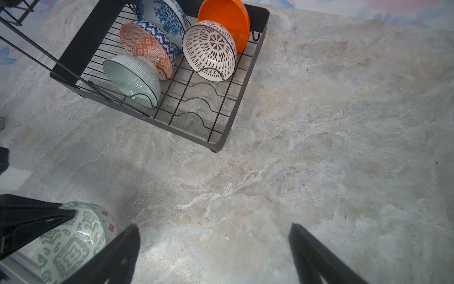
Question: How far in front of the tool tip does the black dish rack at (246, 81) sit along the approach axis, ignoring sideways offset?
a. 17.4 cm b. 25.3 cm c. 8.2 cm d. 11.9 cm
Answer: b

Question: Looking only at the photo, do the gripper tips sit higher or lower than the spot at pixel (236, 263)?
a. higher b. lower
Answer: a

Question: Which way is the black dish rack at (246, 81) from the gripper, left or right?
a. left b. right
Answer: b

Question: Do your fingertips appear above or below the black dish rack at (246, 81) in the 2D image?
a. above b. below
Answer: b

